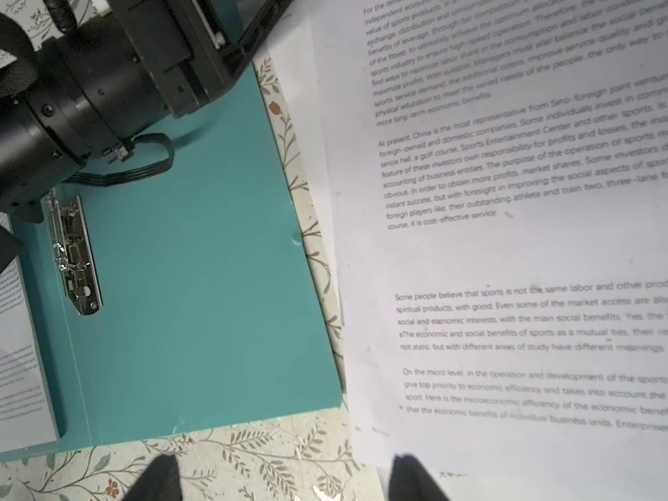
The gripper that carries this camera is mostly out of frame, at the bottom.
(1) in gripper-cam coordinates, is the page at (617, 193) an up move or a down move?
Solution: up
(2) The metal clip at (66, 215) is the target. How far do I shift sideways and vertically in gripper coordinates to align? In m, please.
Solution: left by 0.193, down by 0.062
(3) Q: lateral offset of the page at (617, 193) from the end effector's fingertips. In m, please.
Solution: right by 0.149
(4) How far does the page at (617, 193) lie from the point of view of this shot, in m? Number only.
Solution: 0.184
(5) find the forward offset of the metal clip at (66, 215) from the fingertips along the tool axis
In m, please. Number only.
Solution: 0.284
